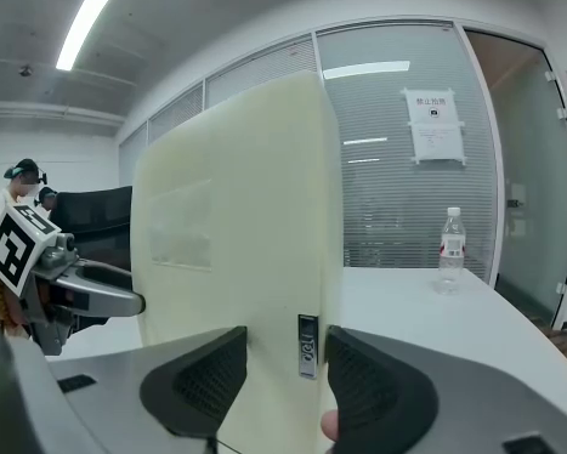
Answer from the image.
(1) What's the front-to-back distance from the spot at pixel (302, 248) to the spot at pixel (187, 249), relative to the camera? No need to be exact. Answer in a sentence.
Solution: It's 28 mm farther away.
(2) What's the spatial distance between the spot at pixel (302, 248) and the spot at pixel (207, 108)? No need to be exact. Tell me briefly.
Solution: 2002 mm
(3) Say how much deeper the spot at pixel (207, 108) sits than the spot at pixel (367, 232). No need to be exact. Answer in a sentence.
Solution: Depth difference is 433 mm.
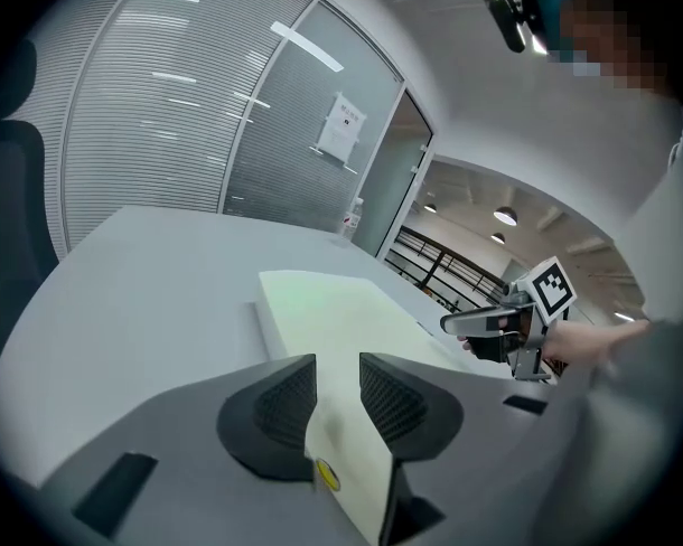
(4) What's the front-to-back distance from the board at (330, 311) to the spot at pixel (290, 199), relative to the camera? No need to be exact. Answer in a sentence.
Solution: It's 997 mm farther away.
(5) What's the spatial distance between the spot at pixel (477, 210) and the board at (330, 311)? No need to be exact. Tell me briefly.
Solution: 5294 mm
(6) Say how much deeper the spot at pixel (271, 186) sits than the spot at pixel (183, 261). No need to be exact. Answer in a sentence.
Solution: Depth difference is 816 mm.
